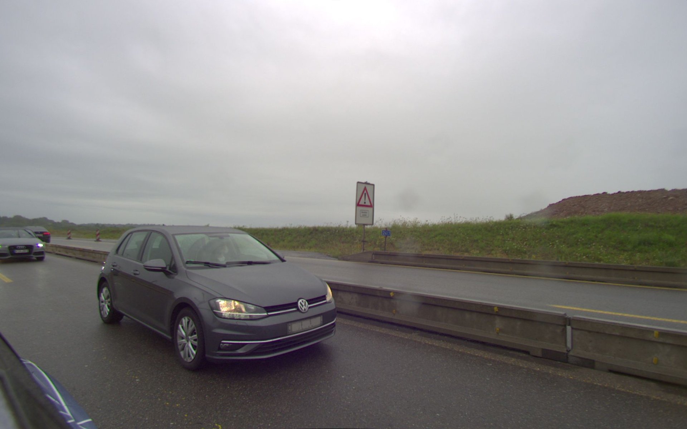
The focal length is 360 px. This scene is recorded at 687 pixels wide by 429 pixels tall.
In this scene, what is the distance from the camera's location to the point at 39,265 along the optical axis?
46.2 feet

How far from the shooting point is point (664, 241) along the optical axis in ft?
47.6

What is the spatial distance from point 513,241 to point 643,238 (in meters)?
5.04

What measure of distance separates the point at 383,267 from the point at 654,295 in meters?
7.93

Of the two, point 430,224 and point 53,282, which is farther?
point 430,224

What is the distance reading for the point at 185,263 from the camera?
5836 mm

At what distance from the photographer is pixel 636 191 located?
26502mm

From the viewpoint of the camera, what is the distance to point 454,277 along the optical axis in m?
10.4

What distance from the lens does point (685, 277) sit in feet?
28.0

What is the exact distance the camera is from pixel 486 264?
11553mm

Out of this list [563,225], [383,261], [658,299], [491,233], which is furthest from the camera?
[491,233]

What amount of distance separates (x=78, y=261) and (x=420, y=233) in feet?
60.9

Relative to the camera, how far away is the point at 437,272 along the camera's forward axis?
11.8m

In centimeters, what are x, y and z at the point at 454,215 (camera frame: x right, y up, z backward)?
(815, -15, -2499)

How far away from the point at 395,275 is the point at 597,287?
17.3 ft

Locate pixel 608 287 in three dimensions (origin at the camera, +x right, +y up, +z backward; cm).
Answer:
(698, -186, -920)

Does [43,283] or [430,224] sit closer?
[43,283]

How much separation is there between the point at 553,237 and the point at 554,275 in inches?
323

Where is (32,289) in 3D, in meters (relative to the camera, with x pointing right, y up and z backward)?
(-7.23, -1.76, -8.44)

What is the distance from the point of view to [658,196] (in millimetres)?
24731

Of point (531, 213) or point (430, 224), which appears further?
point (531, 213)

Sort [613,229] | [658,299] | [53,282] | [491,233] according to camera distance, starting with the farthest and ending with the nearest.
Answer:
[491,233]
[613,229]
[53,282]
[658,299]

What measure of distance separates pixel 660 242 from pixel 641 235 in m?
0.65
